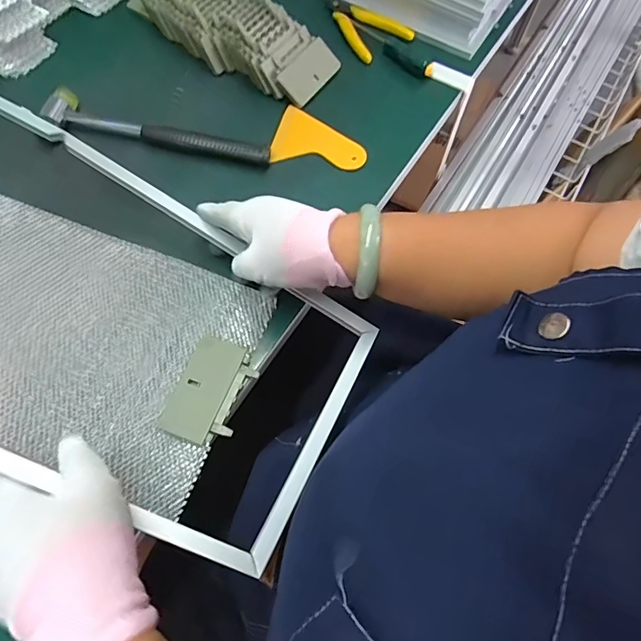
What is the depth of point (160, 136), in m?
0.48
